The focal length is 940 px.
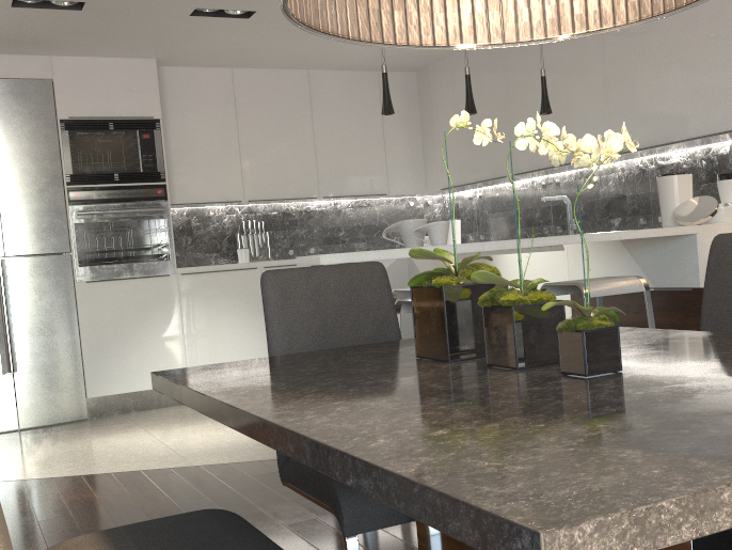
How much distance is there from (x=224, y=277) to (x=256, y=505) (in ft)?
11.2

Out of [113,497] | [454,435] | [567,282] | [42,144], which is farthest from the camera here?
[42,144]

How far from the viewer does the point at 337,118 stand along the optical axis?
7.76 m

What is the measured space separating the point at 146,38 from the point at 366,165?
215 centimetres

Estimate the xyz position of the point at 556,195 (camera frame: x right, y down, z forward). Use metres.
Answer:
(1.40, -0.58, 6.83)

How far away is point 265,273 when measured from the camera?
2597mm

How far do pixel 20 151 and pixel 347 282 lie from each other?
15.2 ft

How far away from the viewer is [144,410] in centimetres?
693

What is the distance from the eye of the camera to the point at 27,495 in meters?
4.56

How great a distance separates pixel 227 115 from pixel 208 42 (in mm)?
932

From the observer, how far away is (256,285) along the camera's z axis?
7.22 metres

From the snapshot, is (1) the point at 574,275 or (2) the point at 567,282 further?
(1) the point at 574,275

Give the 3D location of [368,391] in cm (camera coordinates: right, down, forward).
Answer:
(1, 19, 155)

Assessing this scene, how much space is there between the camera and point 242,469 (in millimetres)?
4622

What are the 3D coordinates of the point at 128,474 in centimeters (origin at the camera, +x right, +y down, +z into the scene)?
(-116, 99, 477)

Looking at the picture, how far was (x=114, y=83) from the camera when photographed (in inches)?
270

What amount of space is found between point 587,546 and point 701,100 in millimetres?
4658

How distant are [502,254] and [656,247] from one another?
1.60 meters

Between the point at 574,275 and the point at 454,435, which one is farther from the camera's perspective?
the point at 574,275

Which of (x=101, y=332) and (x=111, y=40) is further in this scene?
(x=101, y=332)

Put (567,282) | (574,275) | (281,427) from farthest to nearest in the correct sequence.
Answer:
(574,275), (567,282), (281,427)

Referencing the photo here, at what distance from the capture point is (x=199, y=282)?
23.2 feet

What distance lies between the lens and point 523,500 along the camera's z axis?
799 mm
